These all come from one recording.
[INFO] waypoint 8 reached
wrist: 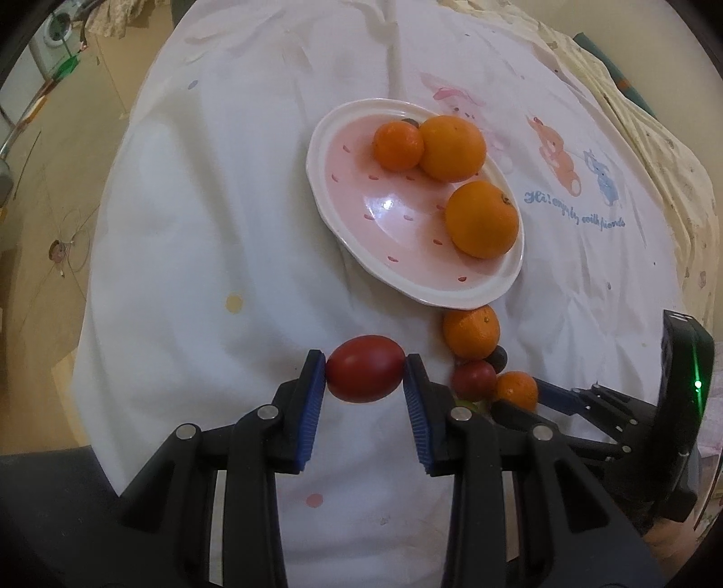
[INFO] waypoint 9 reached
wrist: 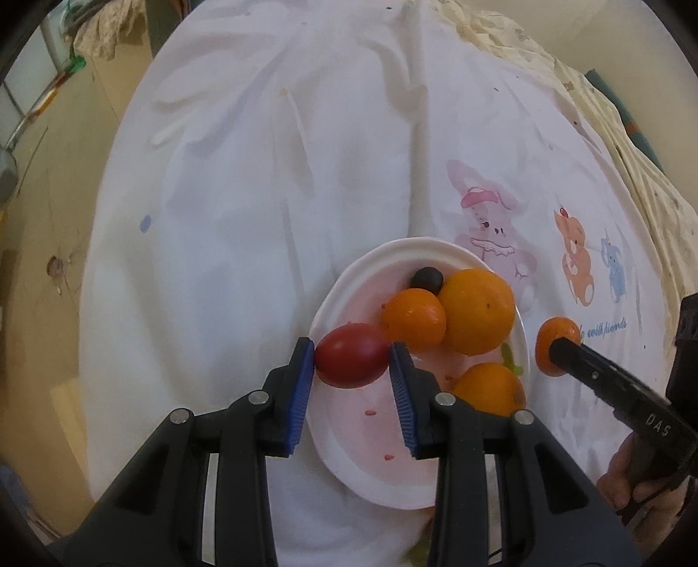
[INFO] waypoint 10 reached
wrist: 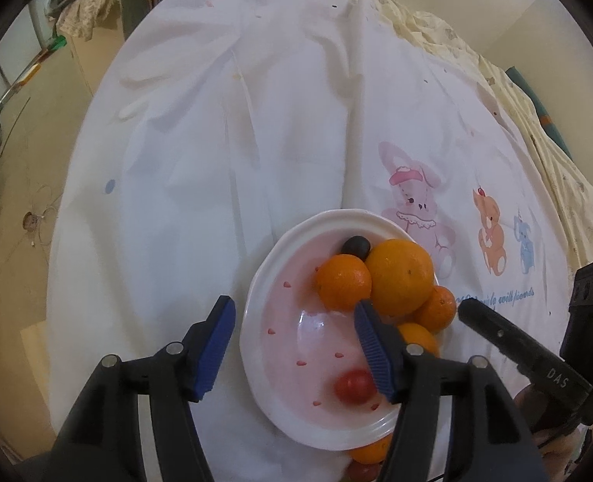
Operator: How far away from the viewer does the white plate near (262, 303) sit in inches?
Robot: 5.9
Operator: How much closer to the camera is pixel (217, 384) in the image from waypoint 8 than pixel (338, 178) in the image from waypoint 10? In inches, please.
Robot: 3.2
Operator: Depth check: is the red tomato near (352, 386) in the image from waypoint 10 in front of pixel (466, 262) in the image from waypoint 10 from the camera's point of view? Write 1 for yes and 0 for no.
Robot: 1
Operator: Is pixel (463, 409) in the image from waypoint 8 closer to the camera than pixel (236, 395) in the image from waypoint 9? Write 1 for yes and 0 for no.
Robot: 1
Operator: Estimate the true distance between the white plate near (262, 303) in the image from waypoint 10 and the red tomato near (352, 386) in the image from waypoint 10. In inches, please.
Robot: 3.7
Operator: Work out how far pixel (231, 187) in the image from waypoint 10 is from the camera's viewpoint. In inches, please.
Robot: 6.7
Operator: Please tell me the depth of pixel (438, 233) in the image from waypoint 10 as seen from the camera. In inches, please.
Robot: 9.4
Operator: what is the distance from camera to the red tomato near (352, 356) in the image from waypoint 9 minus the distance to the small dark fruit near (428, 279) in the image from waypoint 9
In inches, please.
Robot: -2.9
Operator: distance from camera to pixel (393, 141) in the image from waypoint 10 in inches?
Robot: 10.1
